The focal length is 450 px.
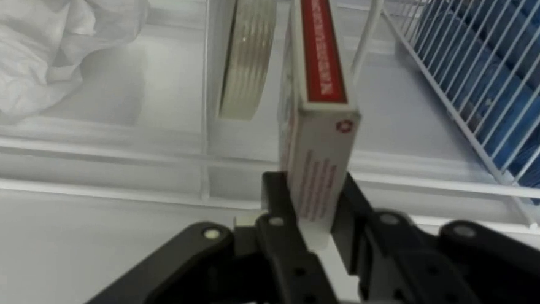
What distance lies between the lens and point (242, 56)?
21.3 cm

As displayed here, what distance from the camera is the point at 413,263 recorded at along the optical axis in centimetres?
10.4

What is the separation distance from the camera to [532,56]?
0.961ft

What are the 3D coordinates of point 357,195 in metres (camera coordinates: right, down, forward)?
(0.028, 0.014, 0.149)

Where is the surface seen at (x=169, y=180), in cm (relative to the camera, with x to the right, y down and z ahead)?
(-5.8, 1.6, 25.2)

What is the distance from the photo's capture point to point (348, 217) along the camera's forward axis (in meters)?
0.14

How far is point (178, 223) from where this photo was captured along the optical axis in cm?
23.1

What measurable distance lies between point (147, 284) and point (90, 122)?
21.2 centimetres

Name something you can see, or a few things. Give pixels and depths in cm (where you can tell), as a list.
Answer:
- white wire rack (451,107)
- white wire rail (76,148)
- slim cardboard playing-card box (321,118): 12.9 cm

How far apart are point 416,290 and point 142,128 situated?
23.0cm

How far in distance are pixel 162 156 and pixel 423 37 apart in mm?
302

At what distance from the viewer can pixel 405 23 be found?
47.7 cm

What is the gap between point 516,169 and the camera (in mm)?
305

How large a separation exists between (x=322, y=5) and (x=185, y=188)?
0.435 ft

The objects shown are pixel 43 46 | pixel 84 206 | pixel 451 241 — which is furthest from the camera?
pixel 43 46

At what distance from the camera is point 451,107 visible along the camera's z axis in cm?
36.8

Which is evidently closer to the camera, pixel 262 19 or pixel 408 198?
pixel 262 19

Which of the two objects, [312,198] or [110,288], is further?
[312,198]
